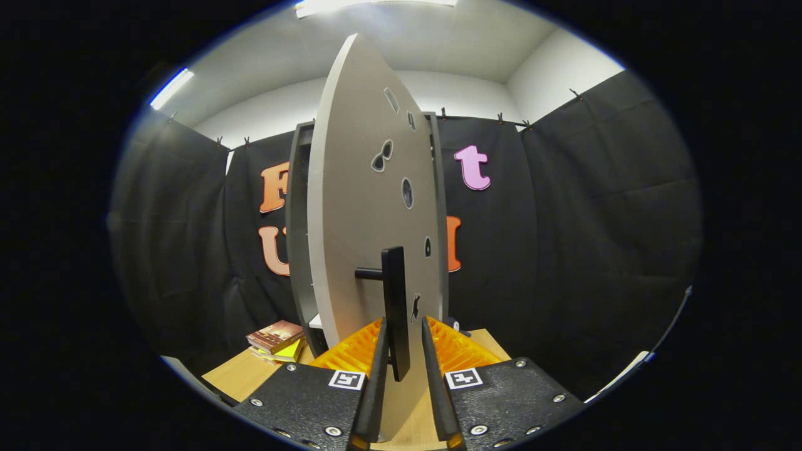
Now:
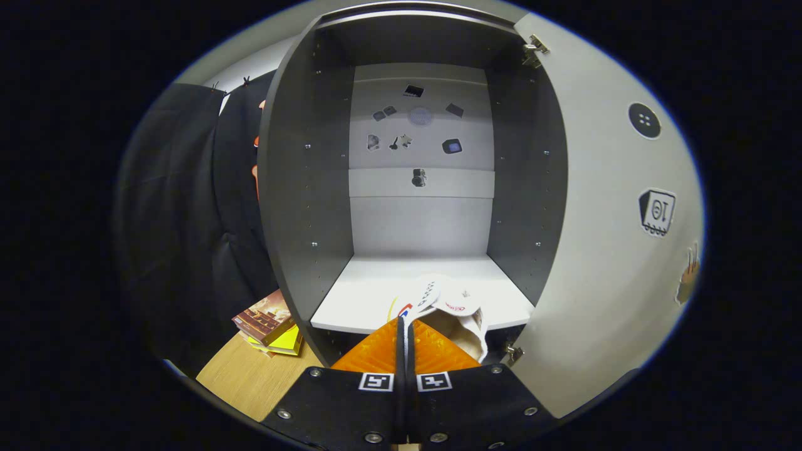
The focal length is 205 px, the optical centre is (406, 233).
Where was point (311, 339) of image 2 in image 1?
[310, 339]
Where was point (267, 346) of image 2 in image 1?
[273, 354]
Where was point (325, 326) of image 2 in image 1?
[317, 326]
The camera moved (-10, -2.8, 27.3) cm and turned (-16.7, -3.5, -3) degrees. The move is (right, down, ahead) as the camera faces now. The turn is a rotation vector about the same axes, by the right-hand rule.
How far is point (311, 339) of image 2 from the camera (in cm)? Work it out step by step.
Same point in image 1: (310, 339)
Lens distortion: too large to triangulate
Depth by eye ≈ 24.6 cm
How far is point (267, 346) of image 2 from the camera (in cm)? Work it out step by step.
Same point in image 1: (273, 354)
Lens distortion: too large to triangulate
Depth by eye ≈ 37.4 cm
